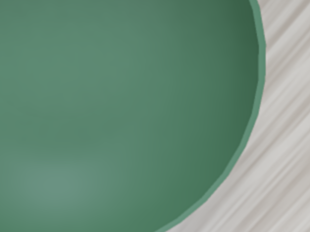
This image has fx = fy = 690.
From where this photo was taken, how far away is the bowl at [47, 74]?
approximately 331 millimeters
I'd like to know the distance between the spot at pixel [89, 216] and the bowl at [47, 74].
approximately 72 millimeters
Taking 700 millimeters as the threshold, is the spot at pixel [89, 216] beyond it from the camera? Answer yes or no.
no
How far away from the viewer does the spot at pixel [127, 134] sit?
approximately 341 millimeters
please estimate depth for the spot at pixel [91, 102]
approximately 338 millimeters
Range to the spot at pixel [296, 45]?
approximately 341 millimeters
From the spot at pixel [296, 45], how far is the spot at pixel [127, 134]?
approximately 93 millimeters
